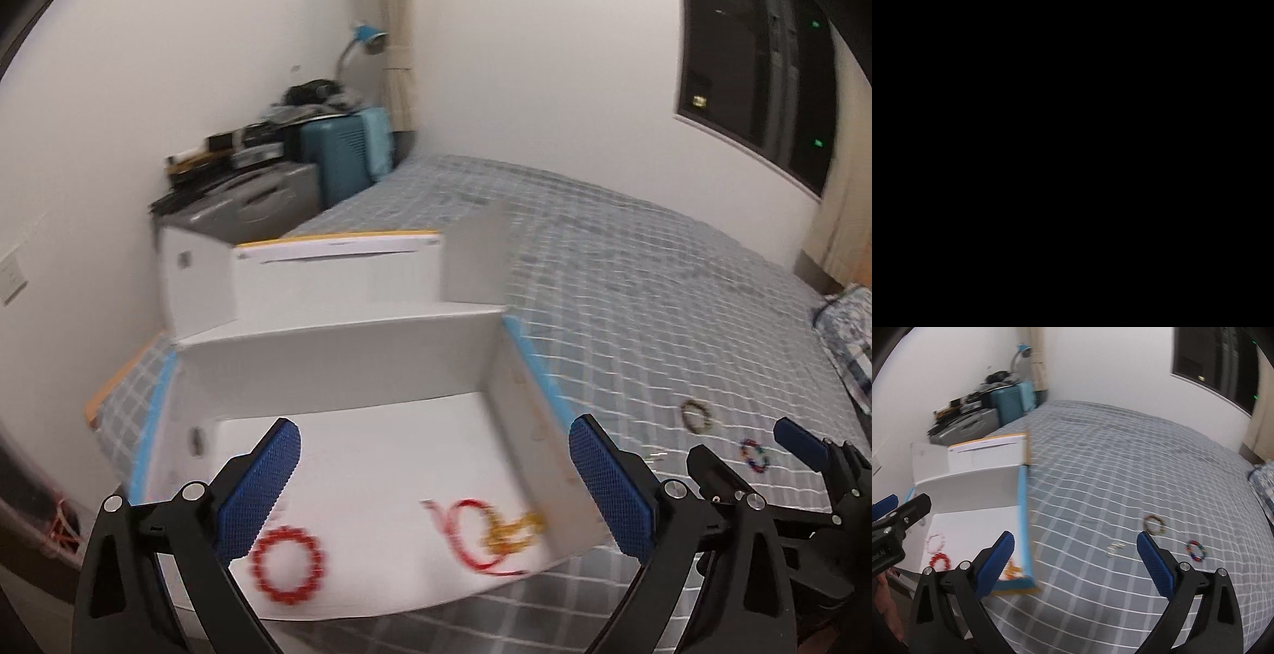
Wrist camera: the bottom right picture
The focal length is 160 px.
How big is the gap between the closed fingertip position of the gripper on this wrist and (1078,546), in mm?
192

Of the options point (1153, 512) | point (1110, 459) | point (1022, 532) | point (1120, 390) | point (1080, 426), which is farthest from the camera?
point (1120, 390)

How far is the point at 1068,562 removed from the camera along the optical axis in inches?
10.87

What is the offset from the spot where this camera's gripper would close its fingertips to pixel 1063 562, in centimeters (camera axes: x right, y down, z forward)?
(-2.7, 10.1, 14.7)

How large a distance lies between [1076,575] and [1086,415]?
0.925m

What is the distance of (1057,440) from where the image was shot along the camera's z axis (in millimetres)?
699

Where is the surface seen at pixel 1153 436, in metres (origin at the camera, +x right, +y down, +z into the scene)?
(0.435, -0.312, 0.780)

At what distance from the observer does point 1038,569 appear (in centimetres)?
26.1

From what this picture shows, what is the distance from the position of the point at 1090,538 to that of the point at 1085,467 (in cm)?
27.1

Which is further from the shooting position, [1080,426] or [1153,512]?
[1080,426]

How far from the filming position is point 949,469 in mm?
444

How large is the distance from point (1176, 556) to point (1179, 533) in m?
0.074

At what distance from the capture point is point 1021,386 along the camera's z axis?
34.97 inches

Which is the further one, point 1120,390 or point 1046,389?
point 1046,389

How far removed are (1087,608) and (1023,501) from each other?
0.703 feet

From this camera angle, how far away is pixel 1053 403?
1.075 metres

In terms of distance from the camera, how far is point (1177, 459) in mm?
651

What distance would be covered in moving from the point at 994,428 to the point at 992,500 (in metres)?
0.719

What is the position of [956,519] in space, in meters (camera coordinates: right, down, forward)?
(-0.325, 0.077, 0.321)

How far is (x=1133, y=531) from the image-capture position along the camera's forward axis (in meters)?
0.336

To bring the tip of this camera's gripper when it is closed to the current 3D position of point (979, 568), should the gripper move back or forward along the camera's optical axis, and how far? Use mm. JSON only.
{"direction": "back", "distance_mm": 67}

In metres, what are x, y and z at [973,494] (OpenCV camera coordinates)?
(-0.253, 0.008, 0.320)

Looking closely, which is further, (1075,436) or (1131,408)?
(1131,408)

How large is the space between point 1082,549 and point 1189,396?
118.6cm

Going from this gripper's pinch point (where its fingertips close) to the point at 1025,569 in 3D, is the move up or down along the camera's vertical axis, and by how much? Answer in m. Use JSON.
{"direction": "down", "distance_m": 0.056}

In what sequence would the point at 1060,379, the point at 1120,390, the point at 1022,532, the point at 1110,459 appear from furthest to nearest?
the point at 1060,379 > the point at 1120,390 > the point at 1110,459 > the point at 1022,532

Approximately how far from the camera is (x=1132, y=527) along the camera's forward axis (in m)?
0.343
